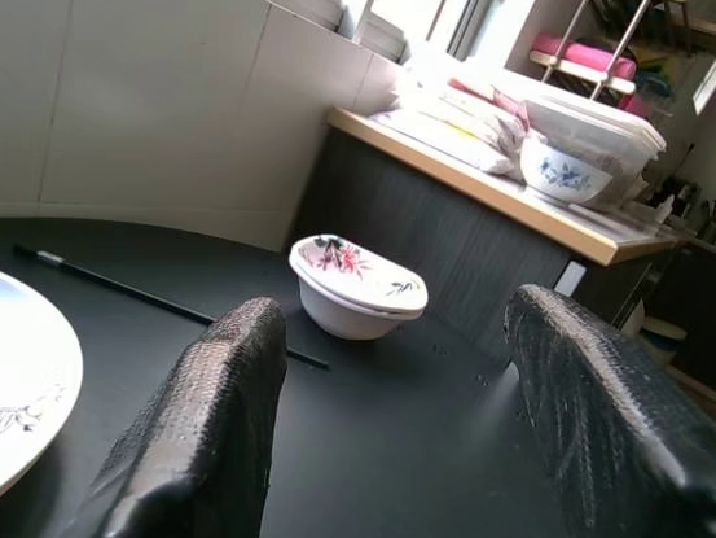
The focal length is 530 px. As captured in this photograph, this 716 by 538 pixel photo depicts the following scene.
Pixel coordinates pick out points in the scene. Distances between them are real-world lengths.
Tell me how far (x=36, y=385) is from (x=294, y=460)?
151 millimetres

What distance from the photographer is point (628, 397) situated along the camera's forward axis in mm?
64

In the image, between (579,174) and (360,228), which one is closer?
(579,174)

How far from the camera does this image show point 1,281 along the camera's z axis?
0.993 ft

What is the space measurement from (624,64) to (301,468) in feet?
3.273

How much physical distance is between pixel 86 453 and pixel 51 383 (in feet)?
0.131

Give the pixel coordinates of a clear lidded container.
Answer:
[594, 119]

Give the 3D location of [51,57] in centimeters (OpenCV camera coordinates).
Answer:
(-25.7, -17.7, 43.6)

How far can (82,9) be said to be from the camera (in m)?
0.437

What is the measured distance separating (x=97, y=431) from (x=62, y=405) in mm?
46

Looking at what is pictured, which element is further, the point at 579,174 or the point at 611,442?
the point at 579,174

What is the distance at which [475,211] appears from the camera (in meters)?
0.633

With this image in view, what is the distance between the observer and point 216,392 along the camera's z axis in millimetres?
66

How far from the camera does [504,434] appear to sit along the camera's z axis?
45.2cm

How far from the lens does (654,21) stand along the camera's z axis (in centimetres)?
110.4

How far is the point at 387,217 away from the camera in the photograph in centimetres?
70.9

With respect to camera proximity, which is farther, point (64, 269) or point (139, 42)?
point (139, 42)

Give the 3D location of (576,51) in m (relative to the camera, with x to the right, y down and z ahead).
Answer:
(0.431, -0.428, 1.034)
